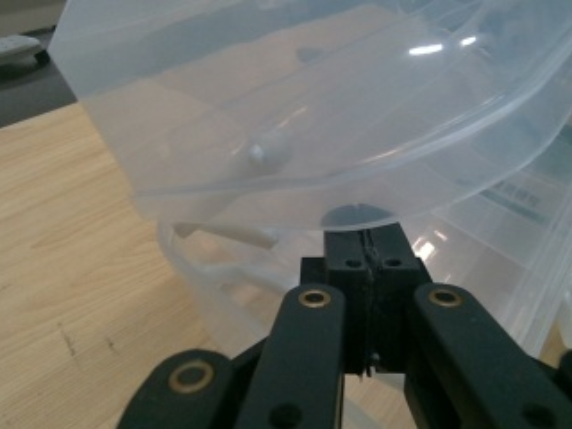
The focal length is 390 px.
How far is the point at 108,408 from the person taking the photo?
24.3 cm

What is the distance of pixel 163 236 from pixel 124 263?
0.117 ft

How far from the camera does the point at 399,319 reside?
3.21 inches

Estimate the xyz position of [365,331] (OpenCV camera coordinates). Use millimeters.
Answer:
(17, 25, 83)

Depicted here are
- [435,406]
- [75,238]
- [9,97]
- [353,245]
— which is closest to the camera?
[435,406]

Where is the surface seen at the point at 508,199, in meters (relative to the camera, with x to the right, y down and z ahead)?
(0.209, -0.014, 0.348)

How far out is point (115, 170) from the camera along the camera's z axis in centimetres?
38.5

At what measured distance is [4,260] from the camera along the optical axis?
0.32 metres

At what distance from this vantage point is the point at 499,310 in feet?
0.89

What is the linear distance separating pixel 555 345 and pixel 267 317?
0.20 meters

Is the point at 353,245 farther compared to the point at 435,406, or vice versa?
the point at 353,245

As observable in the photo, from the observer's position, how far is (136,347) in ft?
0.88

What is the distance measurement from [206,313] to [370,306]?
218mm

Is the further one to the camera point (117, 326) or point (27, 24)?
point (27, 24)

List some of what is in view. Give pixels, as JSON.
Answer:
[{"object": "lid", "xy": [338, 108]}]

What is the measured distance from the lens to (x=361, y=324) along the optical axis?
0.08m

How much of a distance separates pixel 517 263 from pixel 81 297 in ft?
1.10

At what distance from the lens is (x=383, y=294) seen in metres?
0.08
